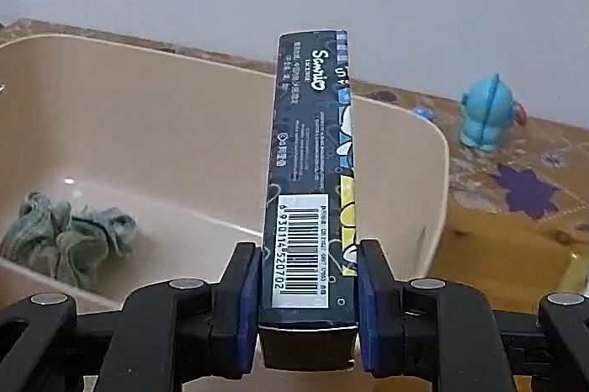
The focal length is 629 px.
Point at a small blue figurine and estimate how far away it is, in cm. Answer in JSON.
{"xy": [487, 111], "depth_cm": 55.5}
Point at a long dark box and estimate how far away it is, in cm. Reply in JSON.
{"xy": [314, 161], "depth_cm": 14.2}
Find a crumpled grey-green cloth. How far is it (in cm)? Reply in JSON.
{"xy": [67, 233], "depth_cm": 34.6}
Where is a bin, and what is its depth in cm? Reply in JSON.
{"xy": [432, 145], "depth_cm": 34.3}
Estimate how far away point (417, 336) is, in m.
0.09
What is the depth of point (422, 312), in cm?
9.7
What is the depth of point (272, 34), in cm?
69.0
